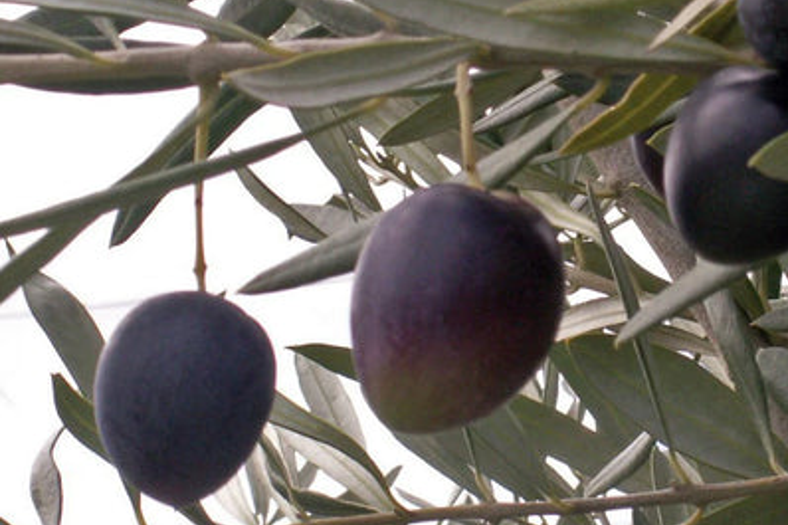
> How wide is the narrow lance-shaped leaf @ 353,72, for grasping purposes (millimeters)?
5 millimeters
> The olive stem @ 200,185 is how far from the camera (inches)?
10.2 inches
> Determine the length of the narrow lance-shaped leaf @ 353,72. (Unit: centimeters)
2.3 centimeters
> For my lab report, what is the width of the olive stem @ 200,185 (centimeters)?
0.1 centimeters
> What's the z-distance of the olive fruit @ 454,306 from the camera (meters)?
0.226 meters
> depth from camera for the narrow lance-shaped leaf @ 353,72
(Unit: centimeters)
22.6 centimeters
